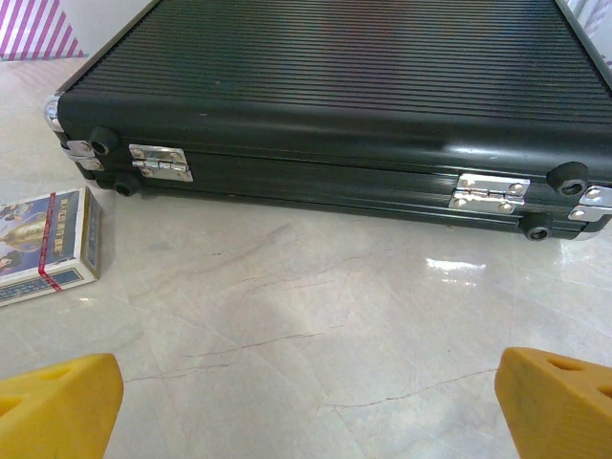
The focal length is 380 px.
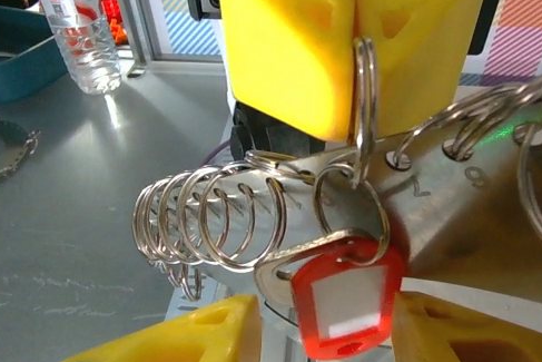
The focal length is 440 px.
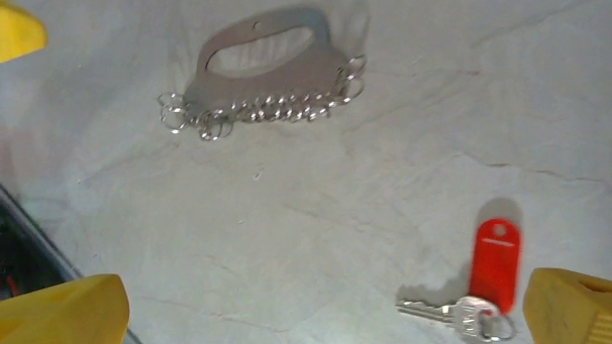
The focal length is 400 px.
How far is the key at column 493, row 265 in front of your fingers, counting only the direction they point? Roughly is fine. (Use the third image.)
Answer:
Roughly 9 cm.
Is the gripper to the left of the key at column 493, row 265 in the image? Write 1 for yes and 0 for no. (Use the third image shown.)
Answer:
1
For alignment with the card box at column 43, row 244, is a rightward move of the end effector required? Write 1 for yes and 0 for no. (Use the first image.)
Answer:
0
